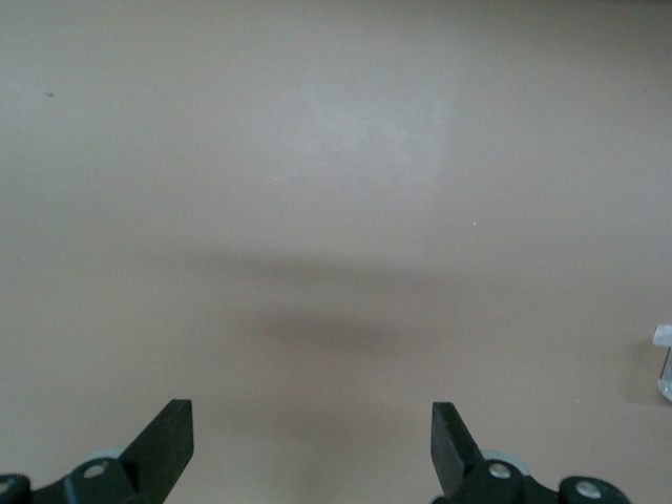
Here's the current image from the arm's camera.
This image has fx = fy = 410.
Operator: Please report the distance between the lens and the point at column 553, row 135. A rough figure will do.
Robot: Maybe 533 mm.
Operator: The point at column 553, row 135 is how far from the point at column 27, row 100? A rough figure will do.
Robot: It's about 695 mm.
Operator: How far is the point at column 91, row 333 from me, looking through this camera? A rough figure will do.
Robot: That's 584 mm.
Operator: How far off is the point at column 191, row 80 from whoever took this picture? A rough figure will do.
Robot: About 526 mm from the camera.
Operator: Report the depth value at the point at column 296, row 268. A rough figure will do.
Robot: About 565 mm.
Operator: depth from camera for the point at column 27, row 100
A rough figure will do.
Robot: Depth: 531 mm.
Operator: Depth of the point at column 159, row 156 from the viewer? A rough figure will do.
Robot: Its depth is about 542 mm.
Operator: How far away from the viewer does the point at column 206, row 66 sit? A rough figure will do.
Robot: Somewhere near 523 mm.
